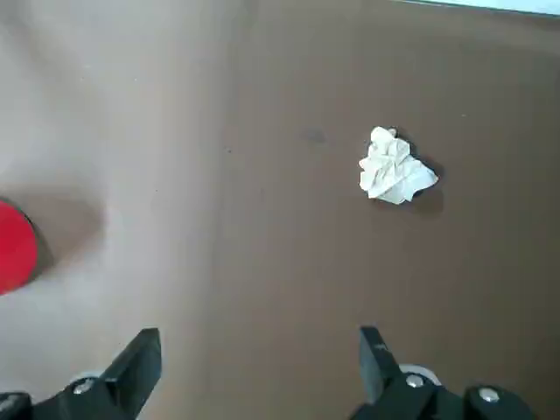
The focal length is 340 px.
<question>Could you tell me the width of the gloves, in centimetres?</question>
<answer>10.9 centimetres or so.</answer>
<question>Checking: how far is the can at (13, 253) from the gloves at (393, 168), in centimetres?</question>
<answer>Close to 67.6 centimetres.</answer>
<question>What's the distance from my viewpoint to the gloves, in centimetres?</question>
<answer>I'd estimate 60.8 centimetres.</answer>
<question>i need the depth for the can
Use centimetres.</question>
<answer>Around 57.4 centimetres.</answer>
